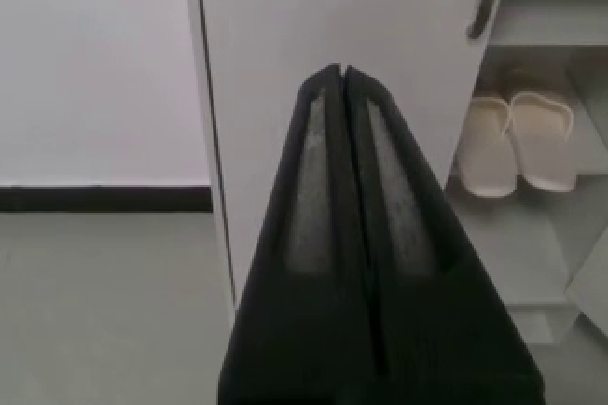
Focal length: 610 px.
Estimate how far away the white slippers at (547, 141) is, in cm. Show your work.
True size ≈ 7.0 cm
Edges: (513, 141), (571, 141)
Apparent size = 571 - 513 = 58 px
Depth = focal length * true size / apparent size = 610 * 7.0 / 58 = 73.6 cm
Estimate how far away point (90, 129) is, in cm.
92.2
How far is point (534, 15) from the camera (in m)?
0.59
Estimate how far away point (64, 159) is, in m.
0.96
